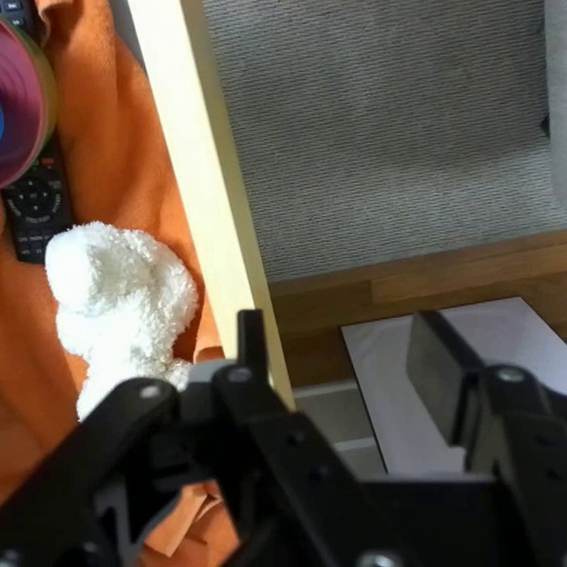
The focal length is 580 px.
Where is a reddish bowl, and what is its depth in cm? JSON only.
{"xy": [14, 150], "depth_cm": 39.0}
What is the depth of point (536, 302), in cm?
110.0
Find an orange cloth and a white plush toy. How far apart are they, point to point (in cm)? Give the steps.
Orange cloth: pixel (21, 331), depth ≈ 47.9 cm
White plush toy: pixel (124, 299), depth ≈ 40.2 cm
Offset across the image ≈ 10.3 cm
Depth offset = 47.9 − 40.2 = 7.7 cm
Straight-line distance = √(offset across the image² + depth offset²) = √(10.3² + 7.7²) = 12.9 cm
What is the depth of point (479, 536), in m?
0.084
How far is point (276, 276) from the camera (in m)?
1.100
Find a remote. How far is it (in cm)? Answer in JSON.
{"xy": [37, 209], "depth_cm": 43.2}
